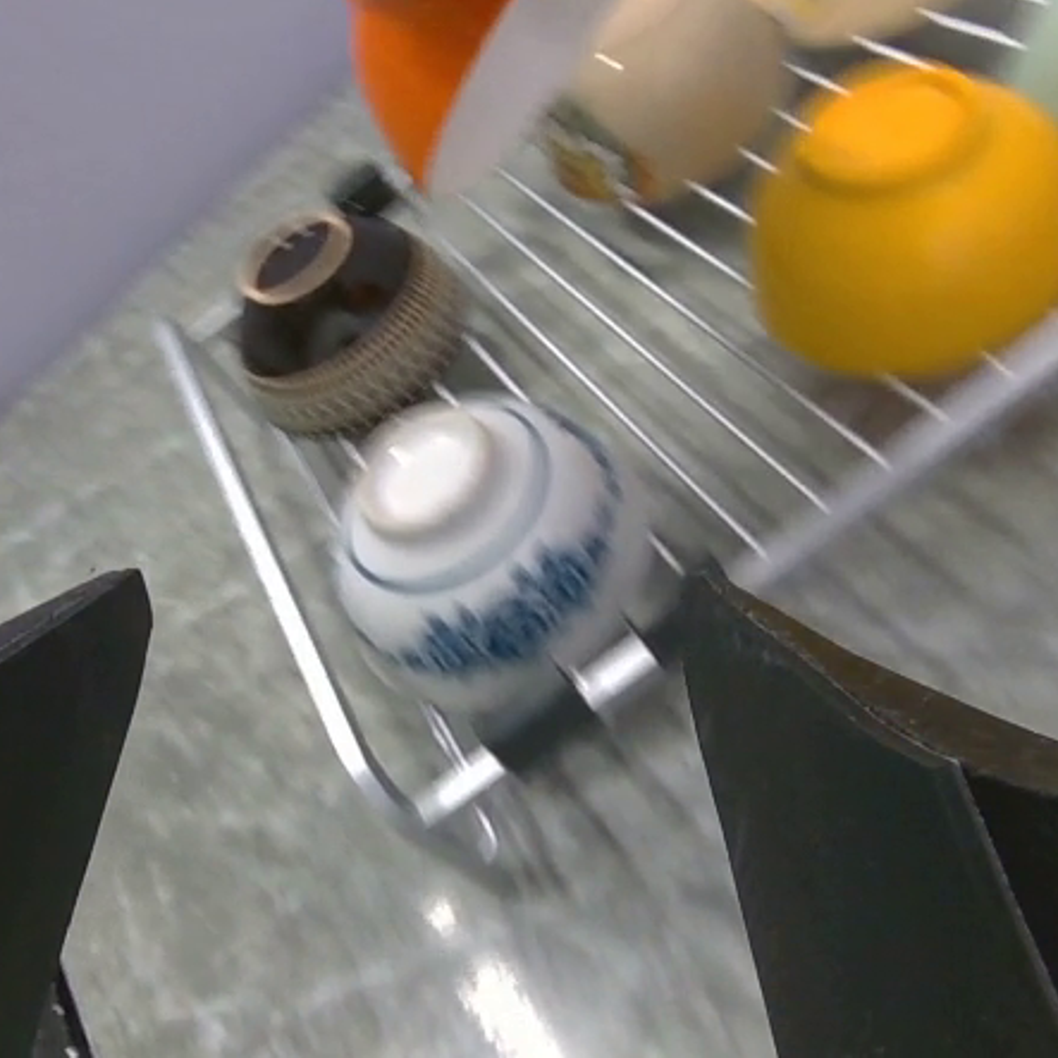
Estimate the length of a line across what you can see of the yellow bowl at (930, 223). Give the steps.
Actual size ≈ 9.7 cm
Edges: (919, 376), (932, 68)
Size in pixels = √((932 - 919)² + (376 - 68)²) = 308 px
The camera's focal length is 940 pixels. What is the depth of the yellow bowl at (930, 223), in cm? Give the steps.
Distance = focal length · actual size / size in pixels = 940 · 9.7 / 308 = 29.6 cm
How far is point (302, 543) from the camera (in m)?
0.463
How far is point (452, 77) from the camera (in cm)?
23.1
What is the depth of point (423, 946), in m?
0.324
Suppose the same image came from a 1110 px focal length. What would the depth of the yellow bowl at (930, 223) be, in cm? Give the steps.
Distance = focal length · actual size / size in pixels = 1110 · 9.7 / 308 = 35.0 cm
